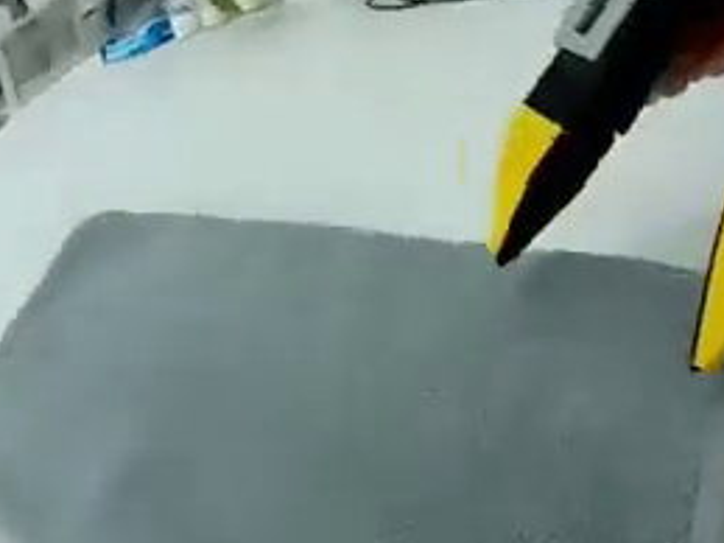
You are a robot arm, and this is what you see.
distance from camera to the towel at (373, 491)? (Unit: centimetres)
15.6
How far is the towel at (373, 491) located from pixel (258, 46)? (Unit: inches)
22.7
